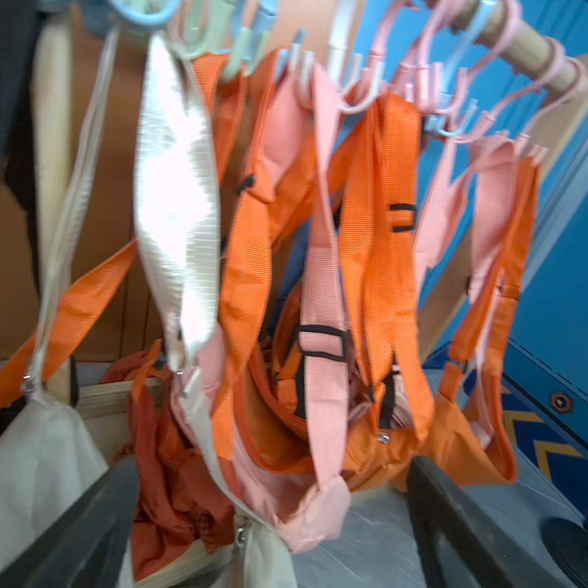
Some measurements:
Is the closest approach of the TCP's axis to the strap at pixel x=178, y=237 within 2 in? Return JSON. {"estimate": false}
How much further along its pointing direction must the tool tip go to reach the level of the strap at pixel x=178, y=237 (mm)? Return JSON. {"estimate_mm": 140}
